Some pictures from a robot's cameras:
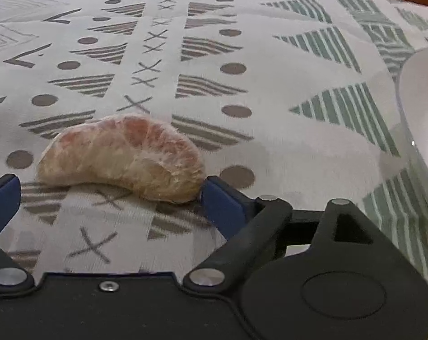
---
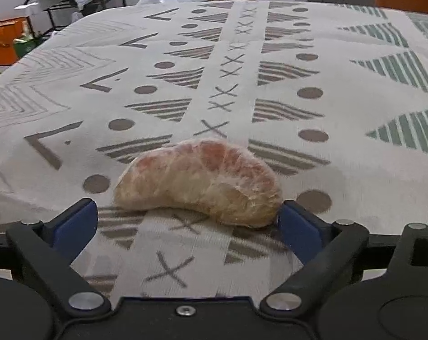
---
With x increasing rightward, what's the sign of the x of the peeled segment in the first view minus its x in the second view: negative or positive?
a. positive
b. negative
b
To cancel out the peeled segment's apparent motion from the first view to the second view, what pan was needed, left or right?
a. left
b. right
b
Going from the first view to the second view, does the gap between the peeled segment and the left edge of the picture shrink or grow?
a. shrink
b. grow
b
